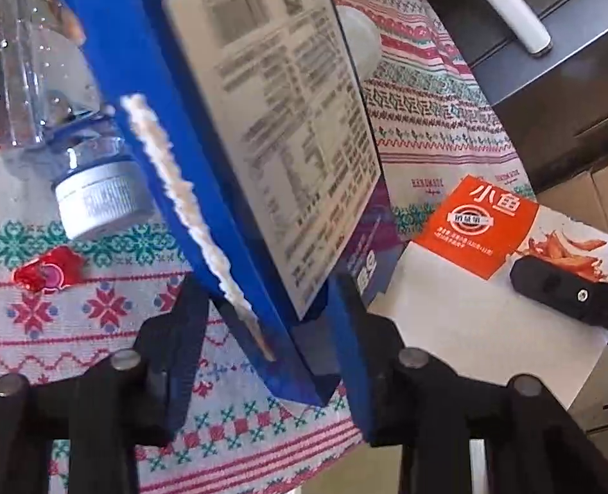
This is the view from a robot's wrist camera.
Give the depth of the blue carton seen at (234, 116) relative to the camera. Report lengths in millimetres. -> Roughly 82 mm.
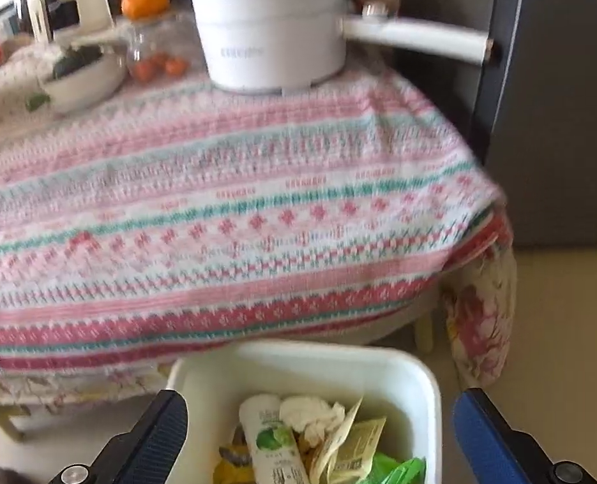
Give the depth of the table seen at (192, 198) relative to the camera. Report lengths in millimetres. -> Roughly 393 mm.
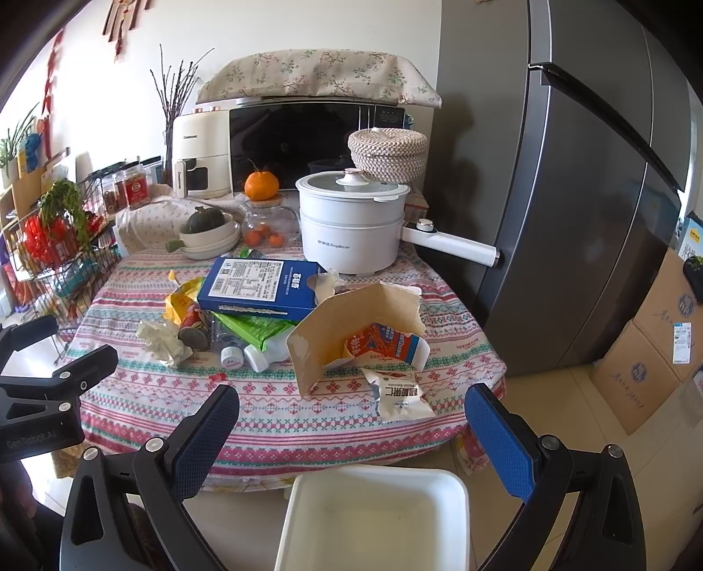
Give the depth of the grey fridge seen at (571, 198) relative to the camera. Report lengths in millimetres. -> Roughly 363 mm.
